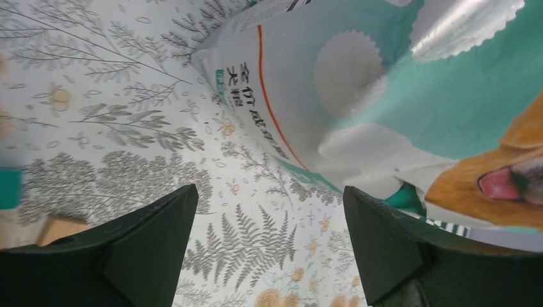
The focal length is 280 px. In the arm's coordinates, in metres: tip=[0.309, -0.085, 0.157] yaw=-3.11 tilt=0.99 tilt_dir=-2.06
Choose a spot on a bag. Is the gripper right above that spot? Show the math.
Bag: pixel (384, 83)
Where the gripper would land: (179, 169)
Offset right in the image ≈ 0.033 m
Offset up in the image ≈ 0.054 m
Image right, in the arm's axes = (cos(yaw), sin(yaw)) = (cos(-3.11), sin(-3.11)) = (-1.000, -0.032)
Image up, in the arm's axes = (-sin(yaw), cos(yaw)) = (0.032, -1.000)
Move = offset right · image right + offset up · image up = 0.033 · (-1.000, -0.032) + 0.054 · (0.032, -1.000) = (-0.031, -0.055) m
Target = tip + move = (0.309, -0.085) + (-0.031, -0.055) = (0.278, -0.140) m
Distance to move = √((-0.031)² + (-0.055)²) = 0.063 m
Lined up (within 0.02 m)? 0.063 ≥ 0.02, so no
